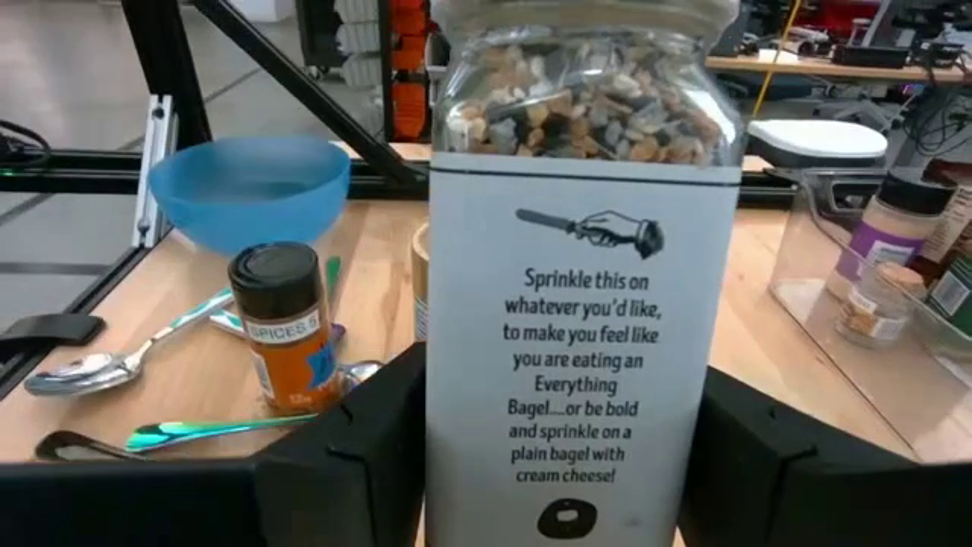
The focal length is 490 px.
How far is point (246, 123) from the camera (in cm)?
285.9
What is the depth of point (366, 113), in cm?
251.7
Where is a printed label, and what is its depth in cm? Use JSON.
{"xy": [574, 275], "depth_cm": 6.8}
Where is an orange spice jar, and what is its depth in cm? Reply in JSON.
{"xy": [275, 271], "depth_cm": 24.4}
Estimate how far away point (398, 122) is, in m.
2.471
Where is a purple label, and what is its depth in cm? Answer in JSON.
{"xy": [878, 245], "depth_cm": 37.5}
